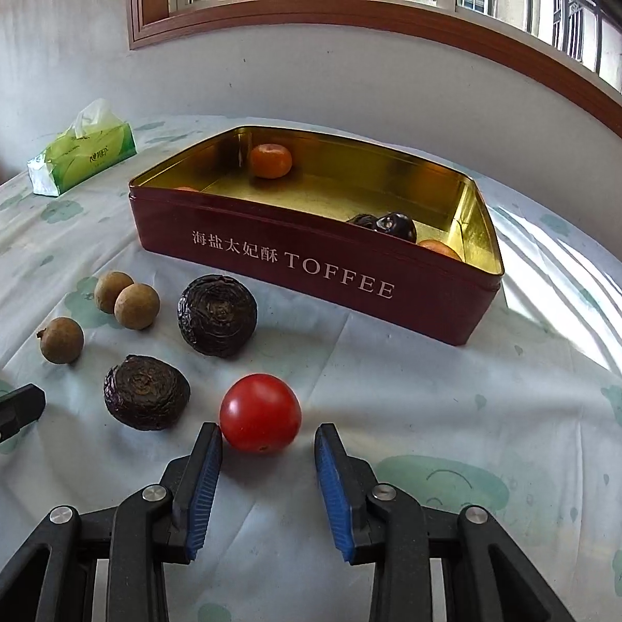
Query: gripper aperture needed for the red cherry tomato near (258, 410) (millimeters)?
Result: It's about 29 mm across.
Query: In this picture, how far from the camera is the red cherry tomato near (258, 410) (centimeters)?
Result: About 10.7 cm from the camera.
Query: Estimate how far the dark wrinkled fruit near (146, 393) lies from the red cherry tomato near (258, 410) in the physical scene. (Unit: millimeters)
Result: Around 47 mm.
